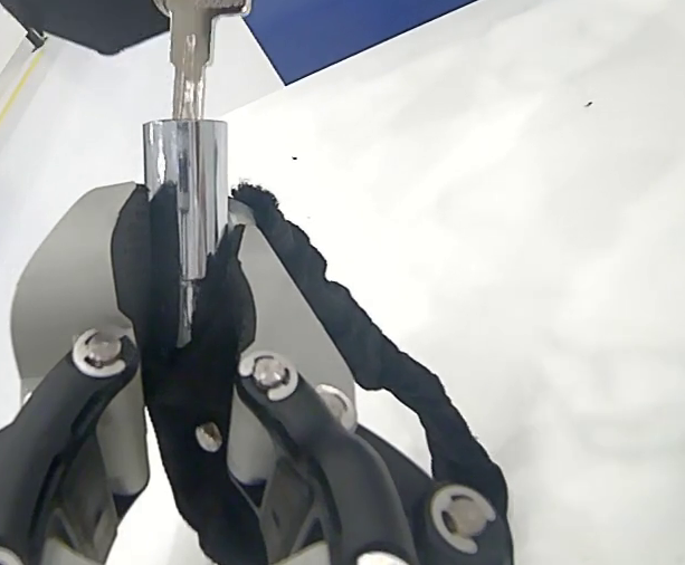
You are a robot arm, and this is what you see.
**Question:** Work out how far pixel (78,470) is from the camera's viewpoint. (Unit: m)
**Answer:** 0.069 m

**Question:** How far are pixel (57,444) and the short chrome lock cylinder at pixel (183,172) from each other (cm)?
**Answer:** 6.2 cm

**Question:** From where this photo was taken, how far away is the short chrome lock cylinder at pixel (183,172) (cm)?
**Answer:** 10.8 cm

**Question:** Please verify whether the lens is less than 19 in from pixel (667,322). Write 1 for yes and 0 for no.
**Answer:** 1

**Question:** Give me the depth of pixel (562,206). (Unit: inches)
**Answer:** 15.9 in

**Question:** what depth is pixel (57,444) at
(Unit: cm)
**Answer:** 6.6 cm

